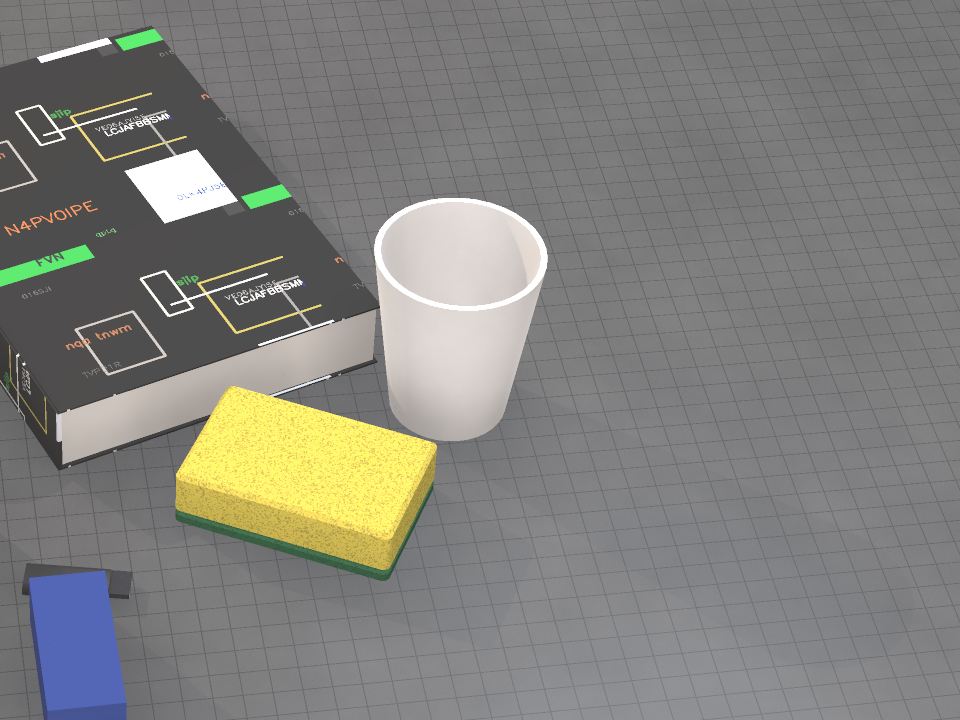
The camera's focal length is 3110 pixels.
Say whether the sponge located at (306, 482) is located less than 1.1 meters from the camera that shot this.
no

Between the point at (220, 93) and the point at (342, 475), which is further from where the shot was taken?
the point at (220, 93)

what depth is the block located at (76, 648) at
1.29 meters

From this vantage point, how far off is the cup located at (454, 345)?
1.39 meters

